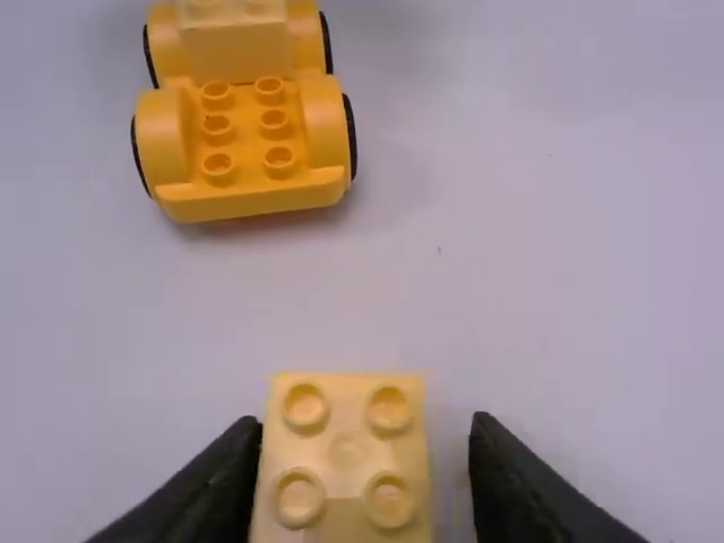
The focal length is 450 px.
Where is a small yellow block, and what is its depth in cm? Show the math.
Location: (344, 464)
Opposite edges: (260, 457), (429, 457)
Apparent size = 429 - 260 = 169 px
Real size ≈ 3.1 cm
Distance from the camera = focal length * real size / apparent size = 450 * 3.1 / 169 = 8.3 cm
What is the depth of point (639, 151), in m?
0.165
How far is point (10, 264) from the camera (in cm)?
12.8
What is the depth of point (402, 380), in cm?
8.5
